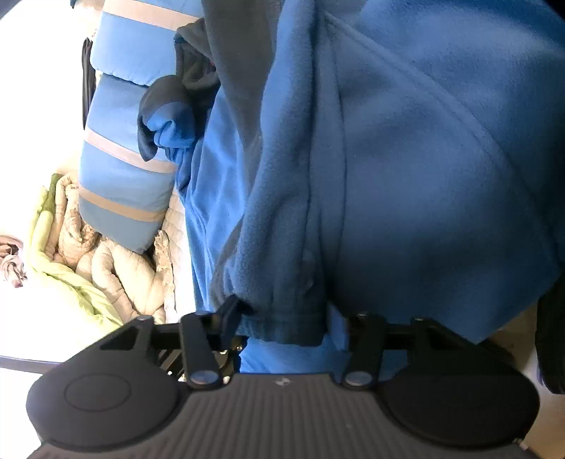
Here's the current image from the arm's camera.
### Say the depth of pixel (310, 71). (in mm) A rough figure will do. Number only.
130

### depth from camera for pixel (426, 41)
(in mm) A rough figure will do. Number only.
85

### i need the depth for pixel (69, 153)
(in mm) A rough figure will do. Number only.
887

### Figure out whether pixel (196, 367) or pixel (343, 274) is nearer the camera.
pixel (196, 367)

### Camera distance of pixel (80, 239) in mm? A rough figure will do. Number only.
813

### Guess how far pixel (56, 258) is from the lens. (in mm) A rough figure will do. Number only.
770

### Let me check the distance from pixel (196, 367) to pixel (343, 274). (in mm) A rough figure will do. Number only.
106

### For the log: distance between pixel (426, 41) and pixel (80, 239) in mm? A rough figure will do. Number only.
1127

